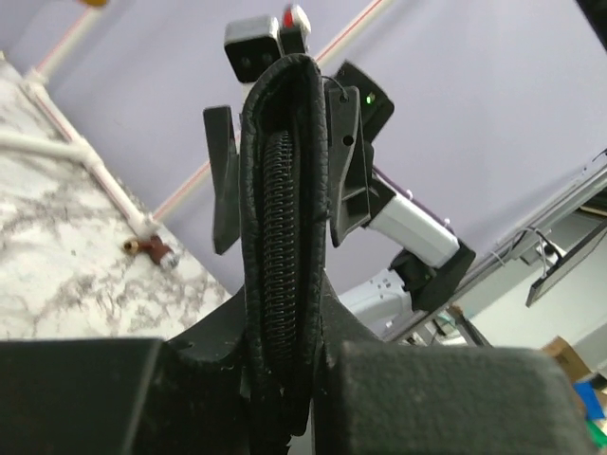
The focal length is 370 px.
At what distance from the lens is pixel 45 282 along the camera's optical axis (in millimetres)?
464

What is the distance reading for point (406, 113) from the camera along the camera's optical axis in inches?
30.96

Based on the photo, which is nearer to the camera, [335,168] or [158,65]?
[335,168]

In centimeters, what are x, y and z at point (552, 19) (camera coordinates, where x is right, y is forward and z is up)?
(48.5, 72.4, 41.9)

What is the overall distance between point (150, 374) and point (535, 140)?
0.93 m

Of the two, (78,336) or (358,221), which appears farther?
(78,336)

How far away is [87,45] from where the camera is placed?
2.561ft

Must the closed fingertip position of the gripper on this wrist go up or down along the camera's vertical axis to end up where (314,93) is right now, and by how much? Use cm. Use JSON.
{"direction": "up", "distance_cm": 4.9}

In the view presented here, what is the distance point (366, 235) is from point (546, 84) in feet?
1.59

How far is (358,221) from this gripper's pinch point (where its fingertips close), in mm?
150

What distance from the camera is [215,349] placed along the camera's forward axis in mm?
70

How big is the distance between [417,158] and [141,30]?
0.65 metres

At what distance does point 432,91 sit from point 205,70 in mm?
480

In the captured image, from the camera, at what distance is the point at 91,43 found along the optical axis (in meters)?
0.78

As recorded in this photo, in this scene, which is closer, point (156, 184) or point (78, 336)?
point (78, 336)

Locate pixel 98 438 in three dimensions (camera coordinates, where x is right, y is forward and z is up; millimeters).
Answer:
(-17, 29, -16)

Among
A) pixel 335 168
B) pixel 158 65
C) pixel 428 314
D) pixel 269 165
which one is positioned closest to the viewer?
pixel 269 165

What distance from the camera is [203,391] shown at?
0.163ft

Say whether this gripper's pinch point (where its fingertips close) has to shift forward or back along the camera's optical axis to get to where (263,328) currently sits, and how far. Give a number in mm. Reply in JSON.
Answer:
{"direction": "back", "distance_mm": 66}

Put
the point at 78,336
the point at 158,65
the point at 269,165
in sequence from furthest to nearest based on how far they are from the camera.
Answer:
the point at 158,65, the point at 78,336, the point at 269,165

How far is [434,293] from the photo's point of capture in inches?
21.73

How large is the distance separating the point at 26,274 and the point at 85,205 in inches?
8.74

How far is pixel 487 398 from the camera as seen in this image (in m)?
0.03

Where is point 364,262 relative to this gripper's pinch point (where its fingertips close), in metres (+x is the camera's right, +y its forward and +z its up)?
(0.144, 0.726, -0.052)

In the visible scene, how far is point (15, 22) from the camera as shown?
74.5 centimetres

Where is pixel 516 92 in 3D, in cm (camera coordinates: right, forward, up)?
(43.7, 76.3, 29.0)

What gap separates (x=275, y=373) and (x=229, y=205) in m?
0.19
